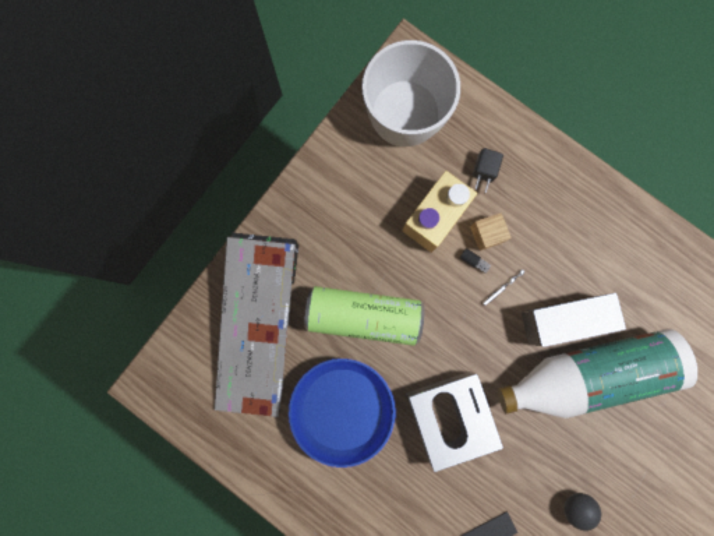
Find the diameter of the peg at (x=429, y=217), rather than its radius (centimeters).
2
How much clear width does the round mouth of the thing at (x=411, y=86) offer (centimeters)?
10
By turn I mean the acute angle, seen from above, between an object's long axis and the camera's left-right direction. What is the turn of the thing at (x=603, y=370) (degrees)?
13
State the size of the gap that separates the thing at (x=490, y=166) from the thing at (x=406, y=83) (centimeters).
6
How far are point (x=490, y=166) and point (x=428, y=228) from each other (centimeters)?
12
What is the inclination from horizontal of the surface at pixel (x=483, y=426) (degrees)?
0
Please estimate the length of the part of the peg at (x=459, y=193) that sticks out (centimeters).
2
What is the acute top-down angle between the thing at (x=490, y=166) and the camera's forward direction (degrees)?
15
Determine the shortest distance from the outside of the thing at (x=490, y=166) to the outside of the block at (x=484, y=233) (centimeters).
3
